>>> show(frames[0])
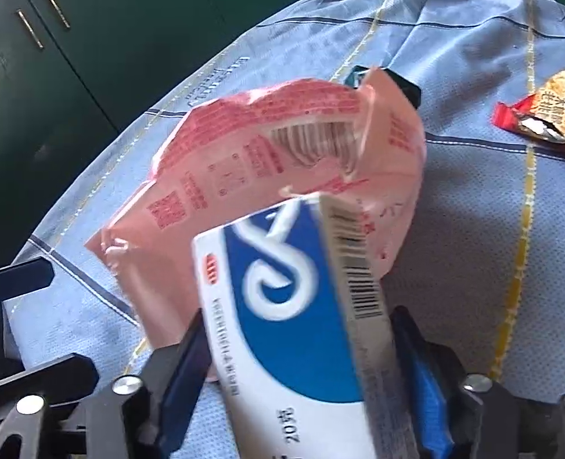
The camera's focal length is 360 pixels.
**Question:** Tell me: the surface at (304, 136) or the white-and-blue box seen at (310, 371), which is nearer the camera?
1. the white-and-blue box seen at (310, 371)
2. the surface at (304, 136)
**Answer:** 1

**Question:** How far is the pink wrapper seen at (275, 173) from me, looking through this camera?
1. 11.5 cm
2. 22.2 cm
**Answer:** 1

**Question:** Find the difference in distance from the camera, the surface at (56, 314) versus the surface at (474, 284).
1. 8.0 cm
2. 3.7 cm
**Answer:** 1

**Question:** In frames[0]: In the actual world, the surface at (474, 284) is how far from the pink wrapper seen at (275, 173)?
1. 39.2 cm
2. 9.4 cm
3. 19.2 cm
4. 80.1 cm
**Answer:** 2

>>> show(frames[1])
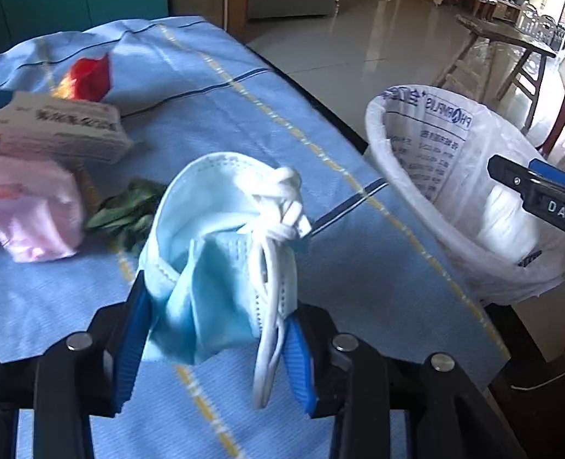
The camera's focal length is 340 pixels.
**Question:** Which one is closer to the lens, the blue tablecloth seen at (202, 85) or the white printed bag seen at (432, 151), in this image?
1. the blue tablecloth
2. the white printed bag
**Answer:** 1

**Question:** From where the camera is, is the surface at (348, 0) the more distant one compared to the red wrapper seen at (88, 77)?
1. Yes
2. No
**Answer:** 1

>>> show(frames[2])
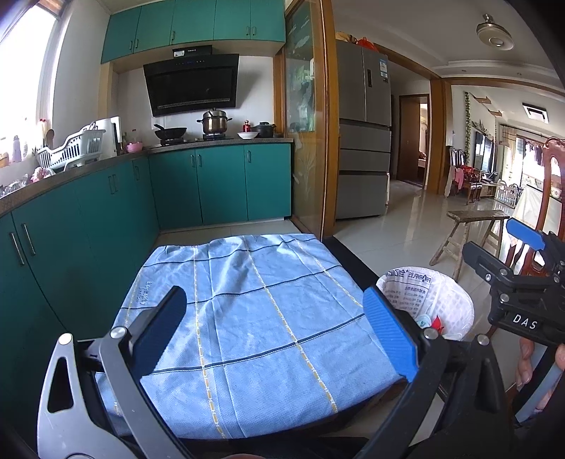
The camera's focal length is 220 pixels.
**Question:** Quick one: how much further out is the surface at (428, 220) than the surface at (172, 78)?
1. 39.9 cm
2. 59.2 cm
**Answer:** 2

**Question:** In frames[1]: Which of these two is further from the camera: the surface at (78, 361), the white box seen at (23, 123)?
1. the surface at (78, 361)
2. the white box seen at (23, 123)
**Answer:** 2

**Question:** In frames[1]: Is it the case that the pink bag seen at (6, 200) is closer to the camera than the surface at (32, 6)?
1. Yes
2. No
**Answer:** 1

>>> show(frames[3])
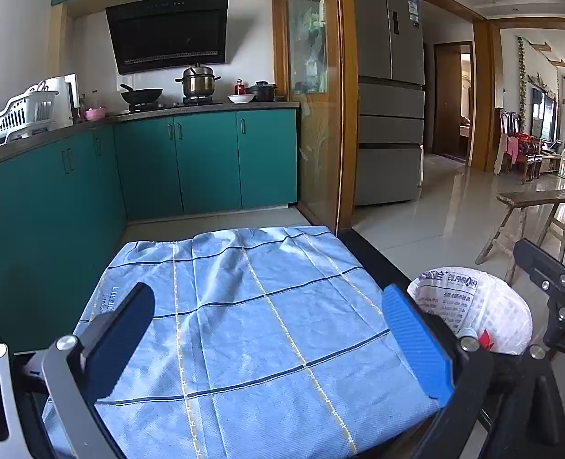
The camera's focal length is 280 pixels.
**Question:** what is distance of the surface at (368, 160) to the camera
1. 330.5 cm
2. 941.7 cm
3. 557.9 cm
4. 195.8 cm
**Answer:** 4

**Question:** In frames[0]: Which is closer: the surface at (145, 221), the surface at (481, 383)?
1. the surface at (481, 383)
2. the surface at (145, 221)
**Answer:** 1

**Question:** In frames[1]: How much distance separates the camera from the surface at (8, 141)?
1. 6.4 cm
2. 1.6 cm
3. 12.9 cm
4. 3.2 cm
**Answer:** 3

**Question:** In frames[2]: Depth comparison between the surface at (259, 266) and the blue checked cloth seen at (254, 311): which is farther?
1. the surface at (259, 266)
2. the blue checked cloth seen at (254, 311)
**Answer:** 1

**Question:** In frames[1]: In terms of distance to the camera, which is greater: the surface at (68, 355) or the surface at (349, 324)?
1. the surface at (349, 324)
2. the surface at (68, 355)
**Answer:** 1

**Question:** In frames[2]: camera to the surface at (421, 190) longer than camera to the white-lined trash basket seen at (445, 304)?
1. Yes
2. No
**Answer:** 1

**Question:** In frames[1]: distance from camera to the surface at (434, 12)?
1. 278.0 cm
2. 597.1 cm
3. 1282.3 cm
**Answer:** 1

